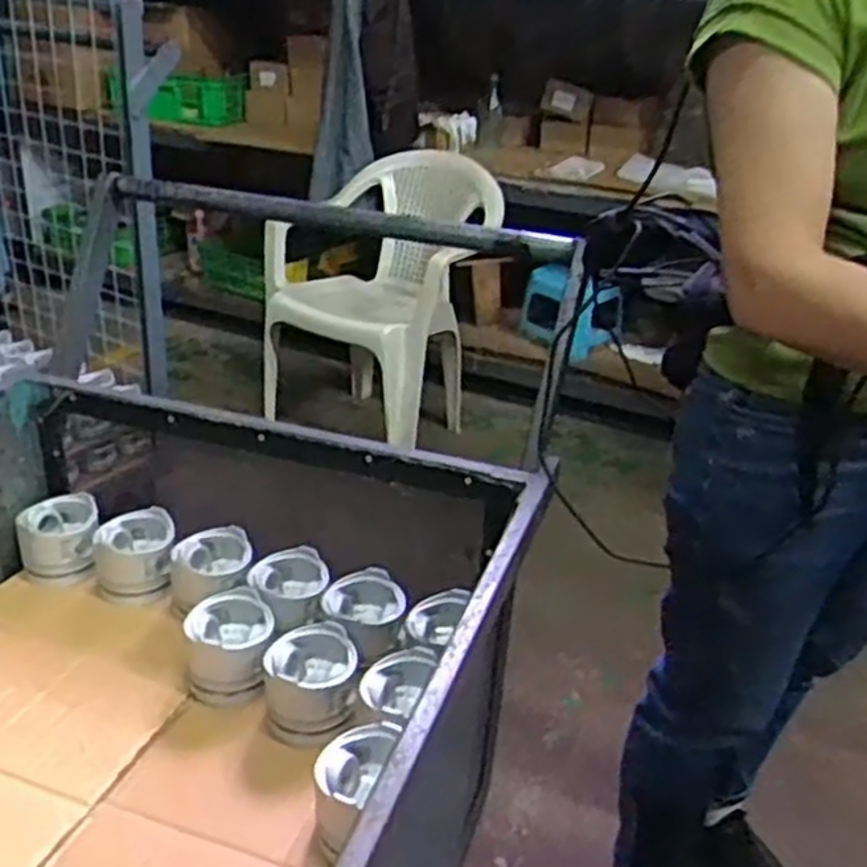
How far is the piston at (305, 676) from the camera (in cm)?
104.2
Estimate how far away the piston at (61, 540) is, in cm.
127.4
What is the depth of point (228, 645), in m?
1.05
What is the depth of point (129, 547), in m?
1.20
